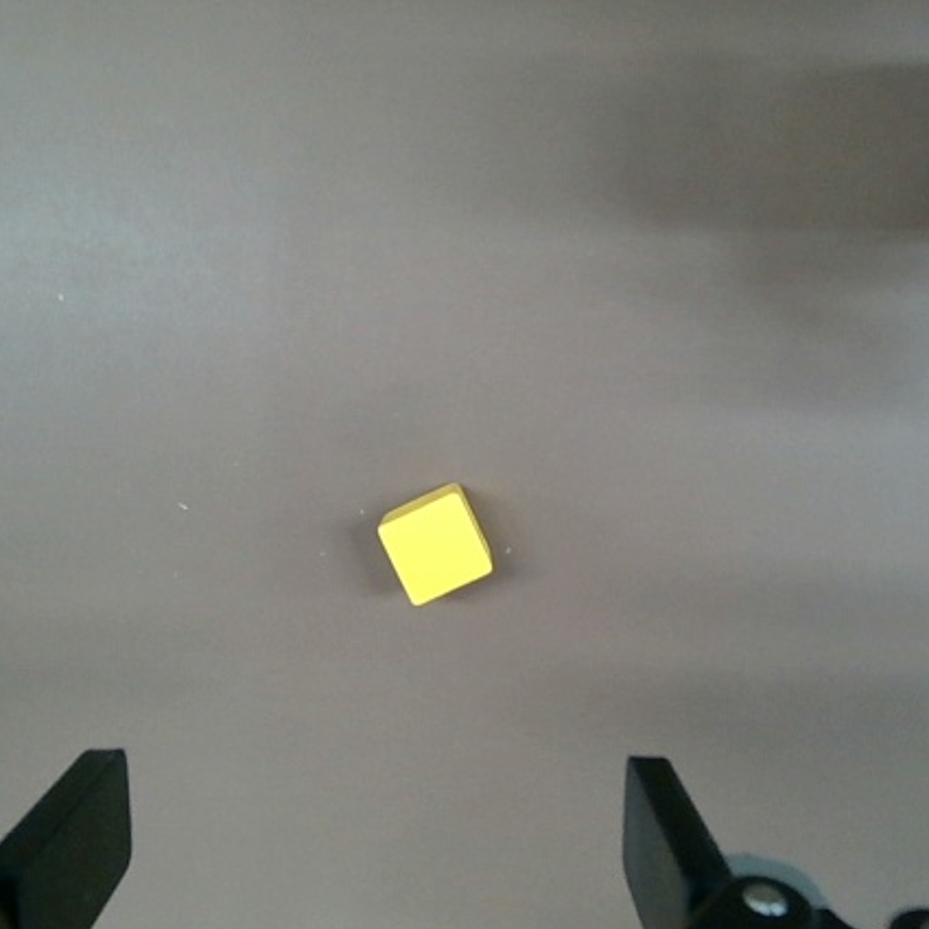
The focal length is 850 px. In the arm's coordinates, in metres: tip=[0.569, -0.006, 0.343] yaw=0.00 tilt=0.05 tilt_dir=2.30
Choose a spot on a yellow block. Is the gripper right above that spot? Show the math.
Yellow block: at (431, 536)
Where the gripper would land: (435, 534)
Offset right in the picture ≈ -0.002 m
Offset up in the picture ≈ -0.001 m
Picture right, in the arm's axes = (cos(yaw), sin(yaw)) = (cos(0.00), sin(0.00)) = (1.000, 0.000)
Picture up, in the arm's axes = (-sin(yaw), cos(yaw)) = (0.000, 1.000)
Move = offset right * picture right + offset up * picture up = -0.002 * (1.000, 0.000) + (-0.001) * (0.000, 1.000) = (-0.002, -0.001) m
New position = tip + move = (0.569, -0.006) + (-0.002, -0.001) = (0.567, -0.007) m
Length of the move = sqrt((-0.002)^2 + (-0.001)^2) = 0.002 m
Lined up (within 0.02 m)? 0.002 < 0.02, so yes
